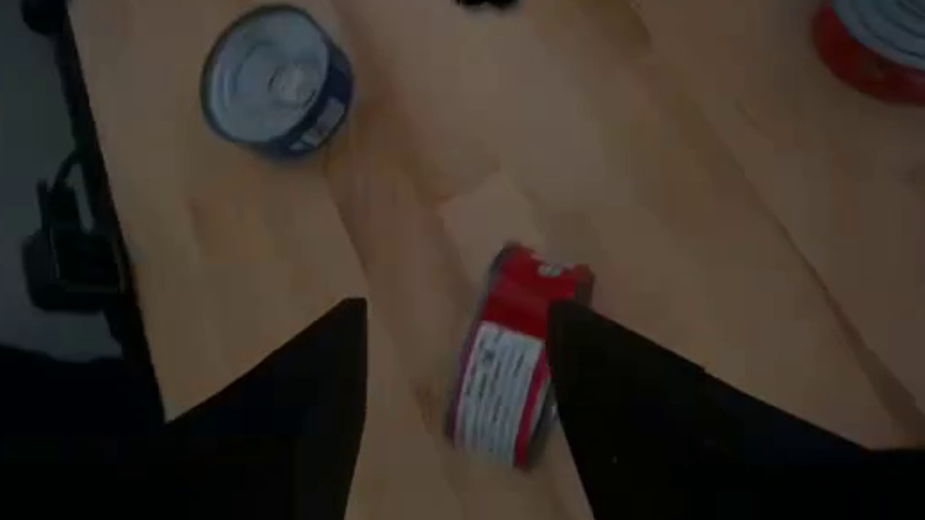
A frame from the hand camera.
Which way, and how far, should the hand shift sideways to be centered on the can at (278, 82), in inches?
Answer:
3.2 in left
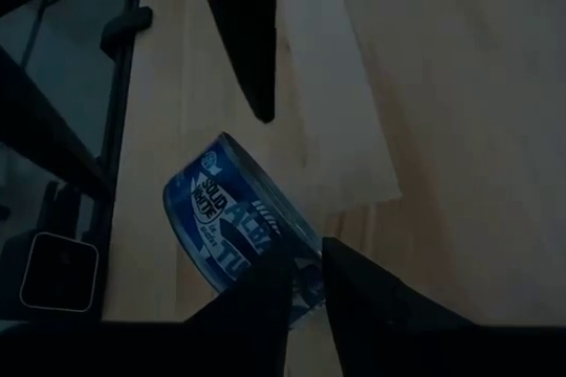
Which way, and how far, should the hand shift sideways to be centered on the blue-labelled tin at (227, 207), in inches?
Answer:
1.0 in left
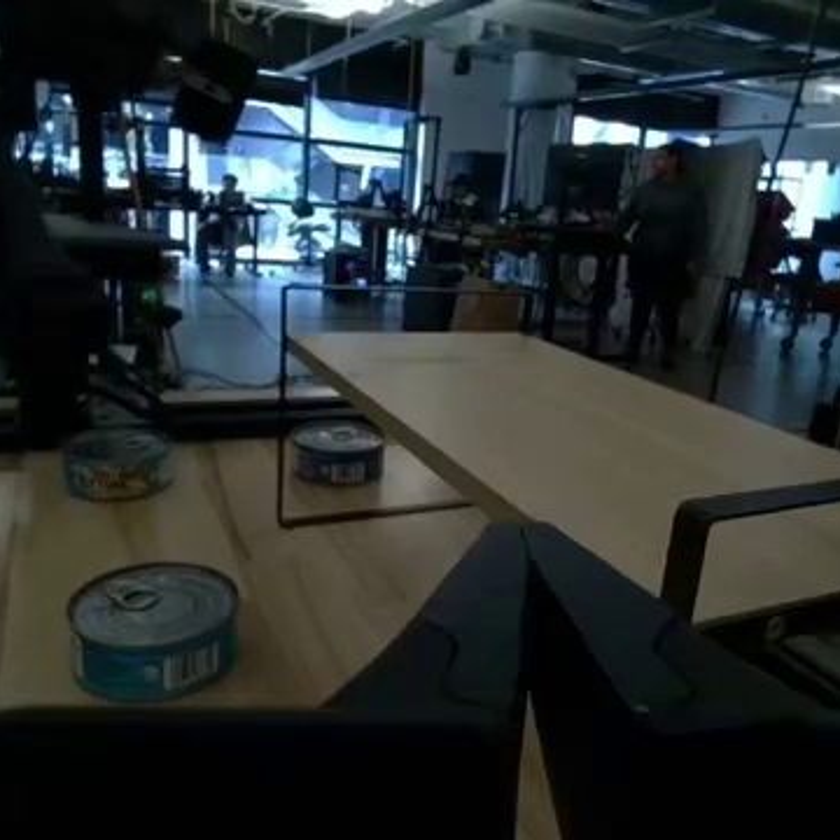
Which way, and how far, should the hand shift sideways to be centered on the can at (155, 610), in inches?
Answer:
6.3 in left
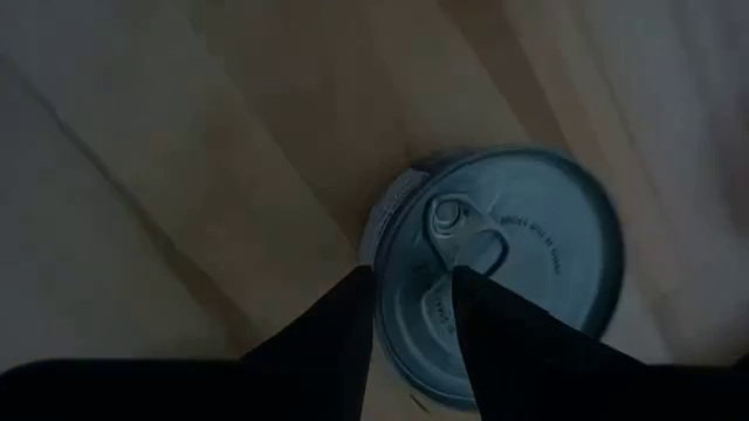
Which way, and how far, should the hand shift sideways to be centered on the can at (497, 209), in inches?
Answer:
1.1 in right
